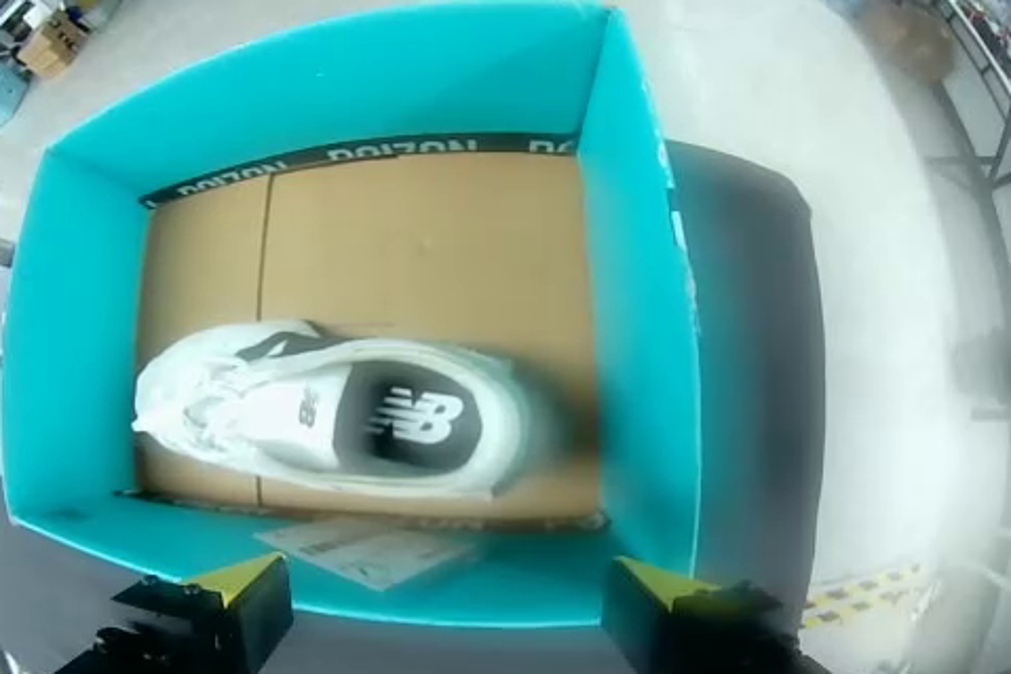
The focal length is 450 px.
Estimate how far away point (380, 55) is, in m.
0.19
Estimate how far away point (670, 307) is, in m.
0.16
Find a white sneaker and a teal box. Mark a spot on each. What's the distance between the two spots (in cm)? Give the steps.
White sneaker: at (372, 417), depth ~ 25.0 cm
Teal box: at (549, 70), depth ~ 20.4 cm
Difference across the image ~ 22.7 cm
Depth difference = 25.0 - 20.4 = 4.6 cm
Distance = sqrt(difference across the image**2 + depth difference**2) = sqrt(22.7**2 + 4.6**2) = 23.2 cm
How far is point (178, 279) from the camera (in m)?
0.33
